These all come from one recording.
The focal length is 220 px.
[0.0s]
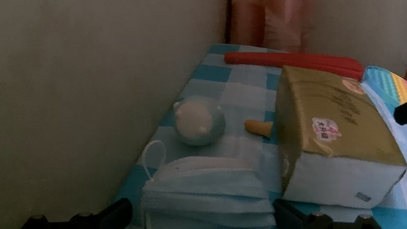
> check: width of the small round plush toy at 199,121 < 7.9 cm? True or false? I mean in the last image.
true
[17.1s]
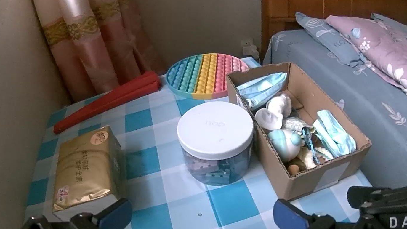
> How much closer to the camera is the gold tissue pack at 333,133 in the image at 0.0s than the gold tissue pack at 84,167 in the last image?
13.6 cm
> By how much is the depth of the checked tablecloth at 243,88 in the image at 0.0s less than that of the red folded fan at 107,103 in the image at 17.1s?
16.0 cm
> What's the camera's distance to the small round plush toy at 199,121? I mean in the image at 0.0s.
17.7 cm
